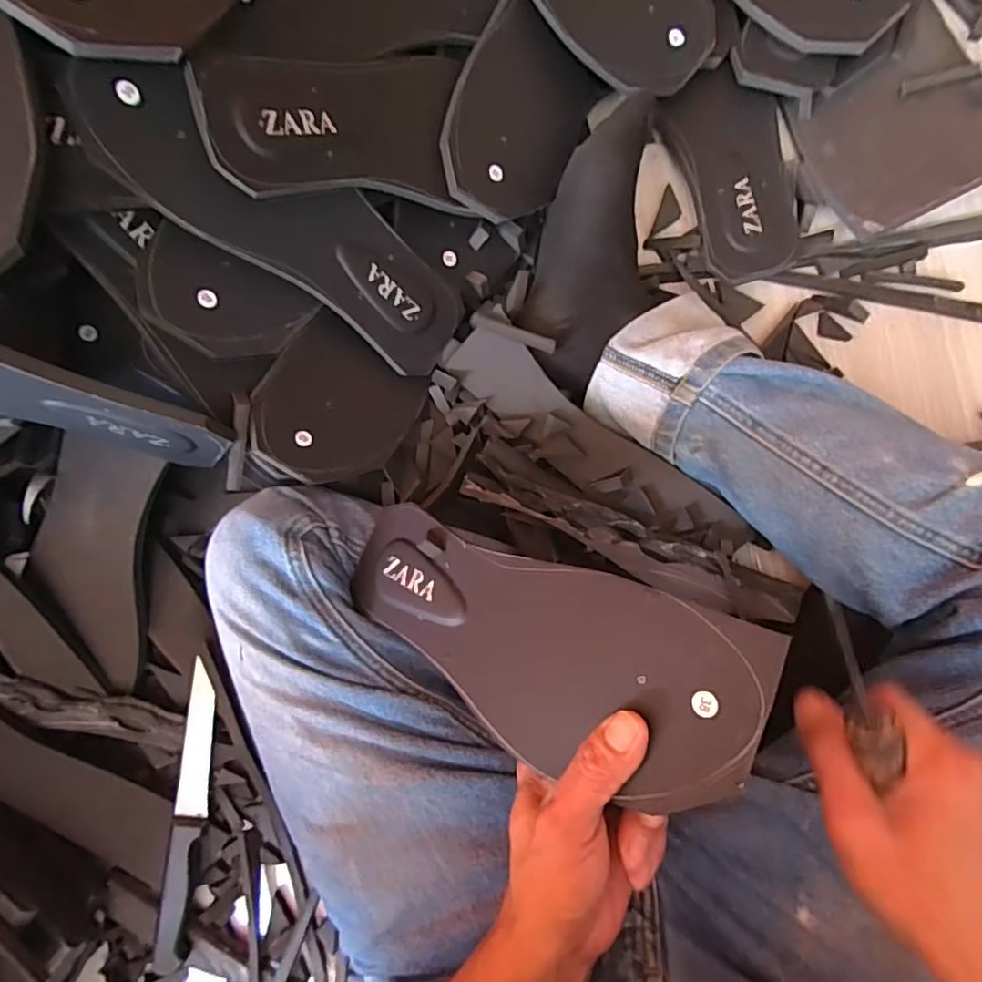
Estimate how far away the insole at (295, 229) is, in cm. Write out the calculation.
Endpoints: (66, 69), (453, 335)
Actual span ≈ 30.7 cm
Span in pixels = √((453 − 66)² + (335 − 69)²) = 470 px
Focal length ≈ 580 px
Distance = focal length × actual span ÷ span in pixels = 580 × 30.7 ÷ 470 = 37.9 cm
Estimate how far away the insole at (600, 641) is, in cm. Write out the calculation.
Endpoints: (354, 596), (760, 740)
Actual span ≈ 22.9 cm
Span in pixels = √((760 − 354)² + (740 − 596)²) = 431 px
Distance = focal length × actual span ÷ span in pixels = 580 × 22.9 ÷ 431 = 30.8 cm
